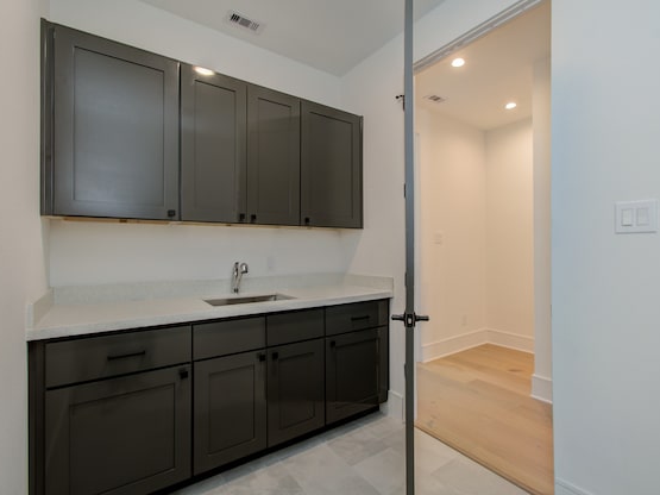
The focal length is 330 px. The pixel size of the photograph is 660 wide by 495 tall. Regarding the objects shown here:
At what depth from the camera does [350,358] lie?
2220 mm

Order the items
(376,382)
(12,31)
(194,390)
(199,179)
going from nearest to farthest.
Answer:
(12,31) < (194,390) < (199,179) < (376,382)

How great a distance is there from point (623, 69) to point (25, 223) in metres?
2.47

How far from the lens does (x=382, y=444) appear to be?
6.64ft

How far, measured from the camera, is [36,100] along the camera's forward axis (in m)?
1.52

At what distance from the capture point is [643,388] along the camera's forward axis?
121 centimetres

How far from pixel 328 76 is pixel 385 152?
40.6 inches

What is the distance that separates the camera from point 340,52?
8.57 ft

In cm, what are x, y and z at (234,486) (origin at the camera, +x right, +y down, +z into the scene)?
(-48, 122, 169)

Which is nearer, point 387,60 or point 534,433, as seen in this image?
point 534,433

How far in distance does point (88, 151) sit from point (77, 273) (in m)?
0.70

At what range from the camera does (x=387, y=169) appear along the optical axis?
248cm

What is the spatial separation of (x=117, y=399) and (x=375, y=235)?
186 cm

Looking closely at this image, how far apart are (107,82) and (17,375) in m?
1.38

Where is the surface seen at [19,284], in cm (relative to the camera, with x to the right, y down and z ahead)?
(-112, 14, 124)

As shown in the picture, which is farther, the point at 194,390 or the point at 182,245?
the point at 182,245

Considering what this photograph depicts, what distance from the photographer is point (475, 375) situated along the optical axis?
3.08 meters

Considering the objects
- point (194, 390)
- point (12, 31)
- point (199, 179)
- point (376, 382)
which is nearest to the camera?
point (12, 31)

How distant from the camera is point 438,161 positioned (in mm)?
3633

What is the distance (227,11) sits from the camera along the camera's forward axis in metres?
2.17

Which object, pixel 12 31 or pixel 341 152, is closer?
pixel 12 31

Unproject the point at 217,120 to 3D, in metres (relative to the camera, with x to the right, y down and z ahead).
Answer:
(-0.68, -0.77, 2.03)

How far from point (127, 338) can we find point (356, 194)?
1.81 meters
